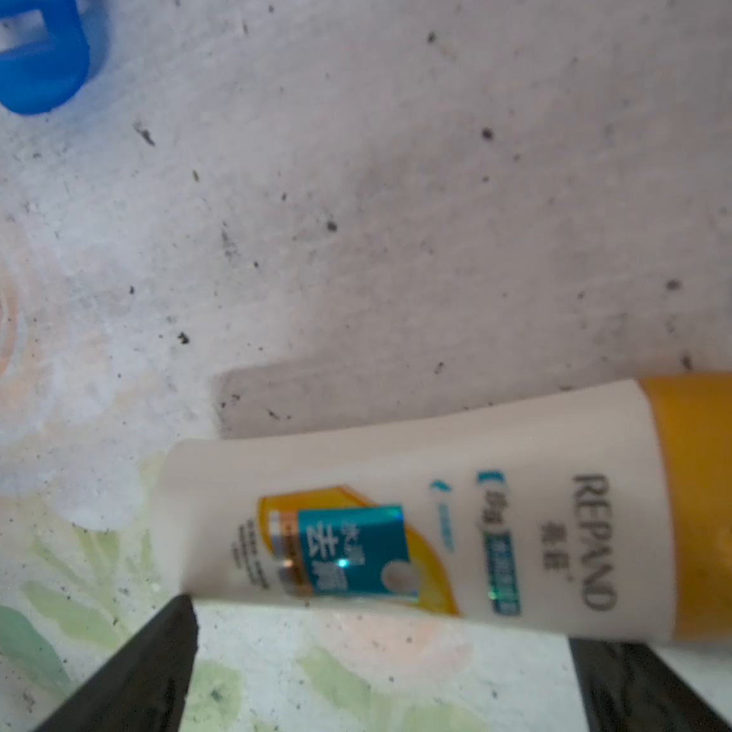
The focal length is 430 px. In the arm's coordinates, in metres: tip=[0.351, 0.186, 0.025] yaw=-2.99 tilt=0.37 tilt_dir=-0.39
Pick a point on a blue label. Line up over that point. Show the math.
Blue label: at (355, 542)
Going straight down, the gripper lands at: (405, 555)
Error right in the picture ≈ -0.003 m
Error up in the picture ≈ 0.023 m
Picture right, in the arm's axes = (cos(yaw), sin(yaw)) = (cos(-2.99), sin(-2.99)) = (-0.989, -0.151)
Picture up, in the arm's axes = (-sin(yaw), cos(yaw)) = (0.151, -0.989)
Move = error right × picture right + error up × picture up = -0.003 × (-0.989, -0.151) + 0.023 × (0.151, -0.989) = (0.006, -0.022) m
Goal = tip + move = (0.351, 0.186) + (0.006, -0.022) = (0.357, 0.164) m
Distance to move = √(0.006² + (-0.022)²) = 0.023 m
Lined up before the move (within 0.02 m)? 0.023 ≥ 0.02, so no
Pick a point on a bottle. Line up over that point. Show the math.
Bottle: at (609, 511)
Going straight down, the gripper lands at: (405, 555)
Error right in the picture ≈ 0.039 m
Error up in the picture ≈ 0.037 m
Picture right, in the arm's axes = (cos(yaw), sin(yaw)) = (cos(-2.99), sin(-2.99)) = (-0.989, -0.151)
Picture up, in the arm's axes = (-sin(yaw), cos(yaw)) = (0.151, -0.989)
Move = error right × picture right + error up × picture up = 0.039 × (-0.989, -0.151) + 0.037 × (0.151, -0.989) = (-0.033, -0.042) m
Goal = tip + move = (0.351, 0.186) + (-0.033, -0.042) = (0.318, 0.144) m
Distance to move = √((-0.033)² + (-0.042)²) = 0.053 m
Lined up before the move (within 0.02 m)? 0.053 ≥ 0.02, so no
